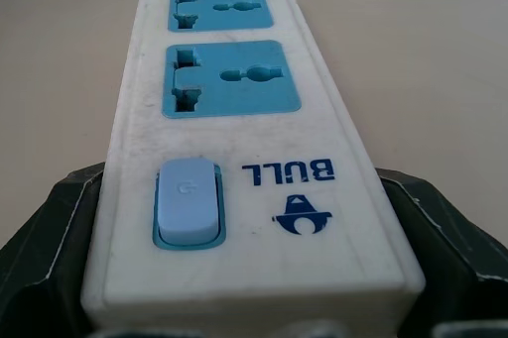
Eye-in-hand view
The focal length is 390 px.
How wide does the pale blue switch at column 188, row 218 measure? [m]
0.011 metres
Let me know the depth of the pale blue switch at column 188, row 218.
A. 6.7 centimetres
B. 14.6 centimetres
A
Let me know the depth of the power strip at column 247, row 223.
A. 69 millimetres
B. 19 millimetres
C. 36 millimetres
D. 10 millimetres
A
